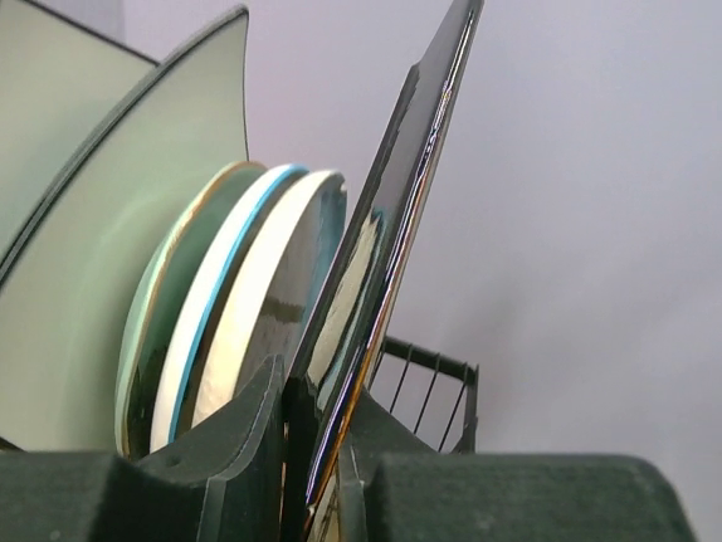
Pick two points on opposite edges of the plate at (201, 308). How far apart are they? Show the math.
Real size ≈ 13.7 cm
Edge pixels: (151, 442), (276, 167)
Size in pixels = √((276 − 151)² + (442 − 167)²) = 302 px
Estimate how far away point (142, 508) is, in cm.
4.1
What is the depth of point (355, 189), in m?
0.514
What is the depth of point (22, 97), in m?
0.195
